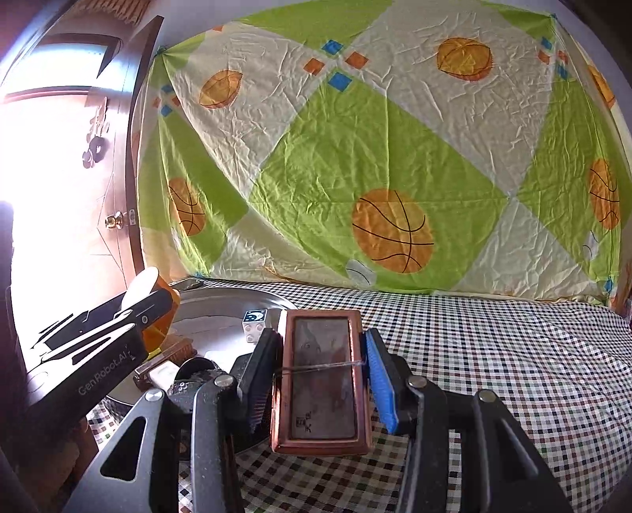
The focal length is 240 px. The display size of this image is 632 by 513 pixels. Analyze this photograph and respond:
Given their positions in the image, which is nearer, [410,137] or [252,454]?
[252,454]

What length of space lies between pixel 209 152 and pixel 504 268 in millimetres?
718

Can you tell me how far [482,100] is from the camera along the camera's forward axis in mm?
290

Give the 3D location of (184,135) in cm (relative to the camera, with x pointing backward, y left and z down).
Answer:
(-51.3, 36.8, -37.3)

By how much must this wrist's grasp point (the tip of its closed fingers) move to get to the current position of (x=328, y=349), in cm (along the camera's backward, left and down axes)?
(2.1, -0.3, 0.0)

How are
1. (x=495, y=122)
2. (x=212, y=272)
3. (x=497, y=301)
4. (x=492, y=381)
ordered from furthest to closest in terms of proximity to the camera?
1. (x=212, y=272)
2. (x=497, y=301)
3. (x=495, y=122)
4. (x=492, y=381)

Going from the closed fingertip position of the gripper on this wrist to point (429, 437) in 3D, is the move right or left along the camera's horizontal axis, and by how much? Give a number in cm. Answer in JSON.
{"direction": "right", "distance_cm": 2.8}

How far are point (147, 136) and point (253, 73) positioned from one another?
405 mm

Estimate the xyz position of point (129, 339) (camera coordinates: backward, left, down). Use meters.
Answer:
(-0.085, 0.089, 0.032)

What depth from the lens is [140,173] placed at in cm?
55.7

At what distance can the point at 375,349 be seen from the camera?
98mm

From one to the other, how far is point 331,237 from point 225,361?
303 mm

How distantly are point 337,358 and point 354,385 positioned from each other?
0.015 metres

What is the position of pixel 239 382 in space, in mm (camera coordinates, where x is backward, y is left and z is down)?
(-75, 27, 38)

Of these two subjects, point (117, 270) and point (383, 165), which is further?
point (117, 270)

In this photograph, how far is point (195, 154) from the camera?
0.521 metres

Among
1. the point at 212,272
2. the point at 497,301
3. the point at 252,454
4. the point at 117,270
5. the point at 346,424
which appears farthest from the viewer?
the point at 117,270

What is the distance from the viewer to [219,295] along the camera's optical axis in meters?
0.365

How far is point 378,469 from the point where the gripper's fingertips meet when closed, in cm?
12.4

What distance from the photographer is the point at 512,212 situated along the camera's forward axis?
335 millimetres

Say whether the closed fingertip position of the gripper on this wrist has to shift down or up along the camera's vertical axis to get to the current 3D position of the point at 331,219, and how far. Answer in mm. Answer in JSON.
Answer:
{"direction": "up", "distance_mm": 136}

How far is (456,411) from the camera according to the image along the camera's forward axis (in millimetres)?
61

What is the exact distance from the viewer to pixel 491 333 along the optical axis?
0.979 ft

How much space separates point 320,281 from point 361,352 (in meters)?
0.430

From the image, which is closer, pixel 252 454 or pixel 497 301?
pixel 252 454

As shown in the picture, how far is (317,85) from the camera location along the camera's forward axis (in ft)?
1.249

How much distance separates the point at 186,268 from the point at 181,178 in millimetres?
261
